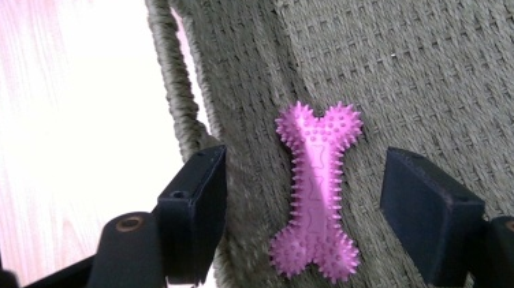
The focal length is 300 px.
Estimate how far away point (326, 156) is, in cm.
19.7
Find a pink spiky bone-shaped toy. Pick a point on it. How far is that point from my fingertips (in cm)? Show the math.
Where the fingertips would meet: pixel (299, 161), depth ≈ 11.2 cm
Pink spiky bone-shaped toy: pixel (313, 242), depth ≈ 18.8 cm
Forward = object depth − fingertip depth = 18.8 − 11.2 = 7.6 cm
Right of the fingertips ≈ 1.5 cm
Down from the fingertips ≈ 5.6 cm
Total distance = √(forward² + right² + down²) = √(7.6² + 1.5² + 5.6²) = 9.6 cm
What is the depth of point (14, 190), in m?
0.27
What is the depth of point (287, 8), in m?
0.24
